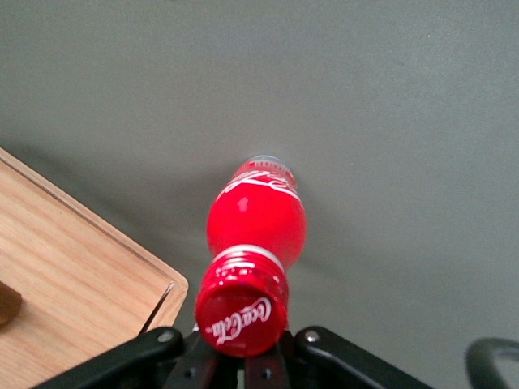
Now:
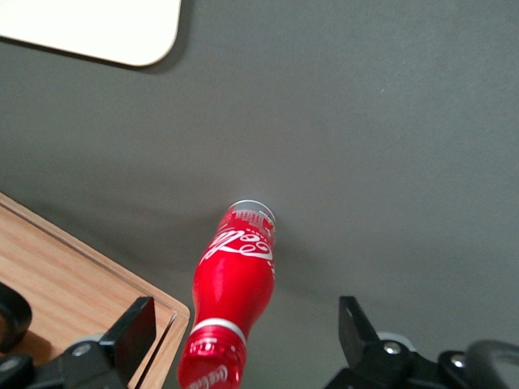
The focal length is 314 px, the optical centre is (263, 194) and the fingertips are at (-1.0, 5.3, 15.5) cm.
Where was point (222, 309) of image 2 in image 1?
[254, 236]
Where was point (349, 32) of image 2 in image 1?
out of view
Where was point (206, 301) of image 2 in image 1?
[230, 230]
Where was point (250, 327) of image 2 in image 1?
[285, 267]
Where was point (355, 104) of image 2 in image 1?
[396, 49]
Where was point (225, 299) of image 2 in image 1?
[257, 226]
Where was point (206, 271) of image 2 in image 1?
[227, 202]
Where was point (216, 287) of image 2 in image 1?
[242, 218]
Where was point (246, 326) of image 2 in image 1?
[284, 262]
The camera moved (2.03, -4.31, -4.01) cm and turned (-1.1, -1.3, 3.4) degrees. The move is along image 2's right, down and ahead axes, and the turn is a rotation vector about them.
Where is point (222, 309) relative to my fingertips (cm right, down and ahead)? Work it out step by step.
Same point in image 1: (254, 236)
Lens distortion: small
Corrected for the turn = (254, 236) rotated by (1.1, 1.3, -3.4) degrees = (263, 230)
Disparity in y = 230 − 309 = -79 px
Pixels from centre = 230 − 194 = 36 px
Depth = (focal length × move down − pixels from centre × move ahead) ÷ disparity = (314 × (-4.31) − 36 × (-4.01)) ÷ (-79) = (-1353.34 − (-144.36)) ÷ (-79) = -1208.98 ÷ (-79) = 15.3 cm
Right of the camera = (x − centre x) × depth ÷ focal length = (222 − 263) × 15.3 ÷ 314 = -2.0 cm
Down from the camera = (y − centre y) × depth ÷ focal length = (309 − 194) × 15.3 ÷ 314 = 5.6 cm
Offset = (right, down, depth) − fingertips = (-2.0, 5.6, 15.3) − (-1.0, 5.3, 15.5) = (-1.0, 0.3, -0.2) cm
Between the fingers? yes
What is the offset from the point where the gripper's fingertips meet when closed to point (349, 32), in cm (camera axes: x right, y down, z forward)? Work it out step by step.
Same point in image 1: out of view, so can't triangulate
Depth ≈ 26.3 cm
Right of the camera ≈ 7.3 cm
Down from the camera ≈ -13.8 cm
Offset = (right, down, depth) − fingertips = (7.3, -13.8, 26.3) − (-1.0, 5.3, 15.5) = (8.3, -19.1, 10.8) cm
Between the fingers? no
